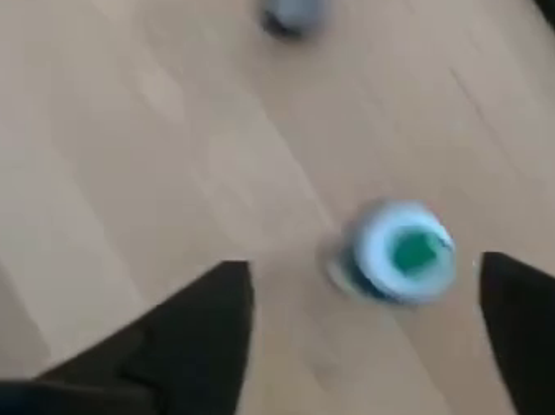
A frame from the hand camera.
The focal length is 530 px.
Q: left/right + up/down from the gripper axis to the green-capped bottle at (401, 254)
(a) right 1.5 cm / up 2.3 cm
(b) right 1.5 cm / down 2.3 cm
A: (b) right 1.5 cm / down 2.3 cm
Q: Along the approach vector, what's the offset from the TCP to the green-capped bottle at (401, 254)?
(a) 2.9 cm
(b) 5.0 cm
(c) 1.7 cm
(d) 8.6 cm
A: (b) 5.0 cm
